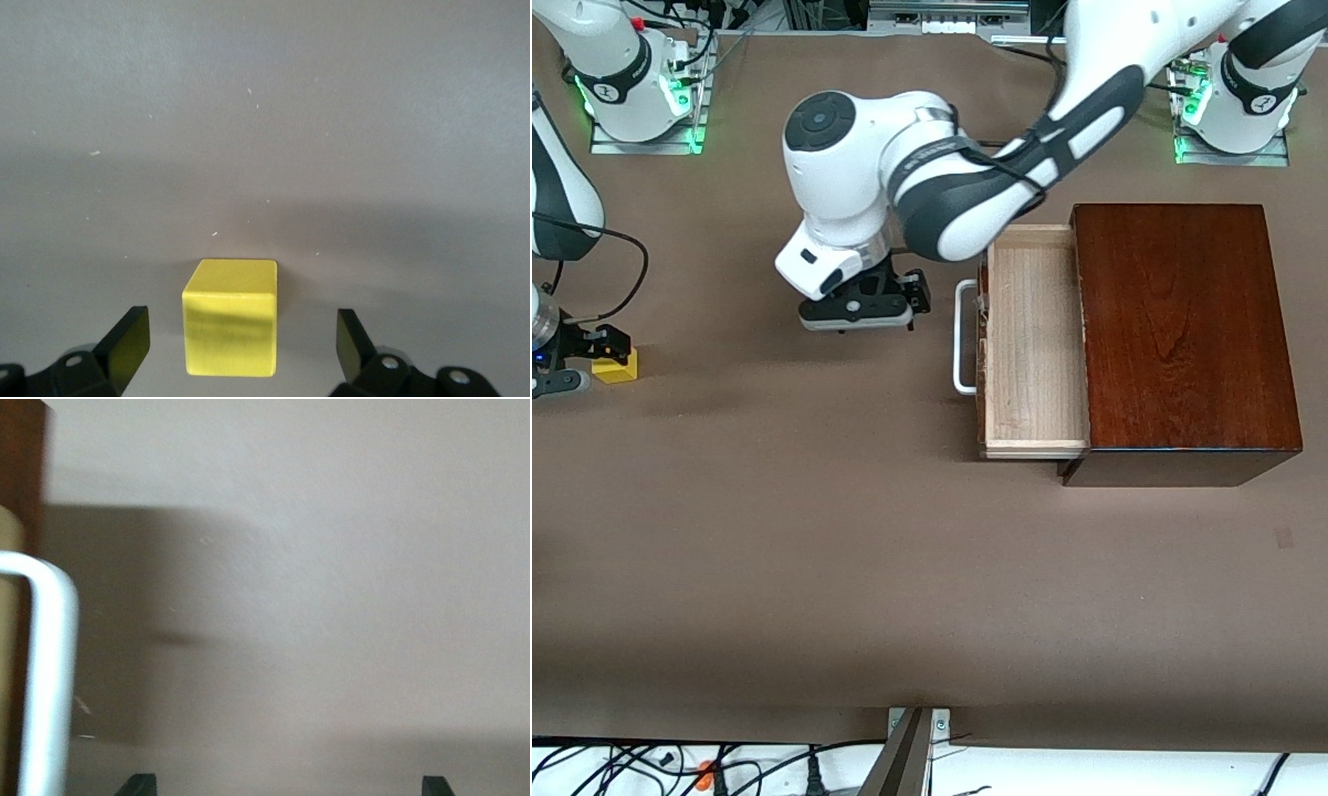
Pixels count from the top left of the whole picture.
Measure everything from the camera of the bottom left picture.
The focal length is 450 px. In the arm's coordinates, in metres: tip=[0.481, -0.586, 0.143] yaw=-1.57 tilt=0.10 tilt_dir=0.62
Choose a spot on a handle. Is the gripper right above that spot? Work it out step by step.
Handle: pixel (41, 705)
Where the gripper would land: (317, 703)
Gap right in the image ~ -0.102 m
Gap up in the image ~ 0.028 m
Image right, in the arm's axes = (cos(yaw), sin(yaw)) = (cos(-1.57), sin(-1.57)) = (0.001, -1.000)
Image up, in the arm's axes = (-sin(yaw), cos(yaw)) = (1.000, 0.001)
Move = gap right * image right + gap up * image up = -0.102 * (0.001, -1.000) + 0.028 * (1.000, 0.001) = (0.028, 0.102) m
Target = tip + move = (0.481, -0.586) + (0.028, 0.102) = (0.509, -0.484) m
Distance to move = sqrt(0.028**2 + 0.102**2) = 0.106 m
Lined up (within 0.02 m)? 0.106 >= 0.02, so no
